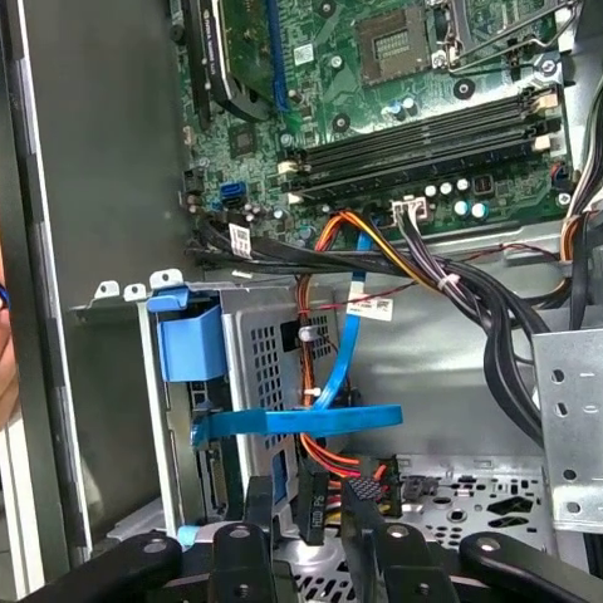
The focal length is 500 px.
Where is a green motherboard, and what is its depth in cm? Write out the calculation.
Location: (382, 119)
Edge pixels: (186, 123), (564, 123)
Size in the image = 564 - 186 = 378 px
Actual size ≈ 24.7 cm
Distance from the camera = focal length * actual size / size in the image = 500 * 24.7 / 378 = 32.7 cm
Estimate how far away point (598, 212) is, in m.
0.179
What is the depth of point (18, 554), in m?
0.512
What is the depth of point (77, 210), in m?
0.251
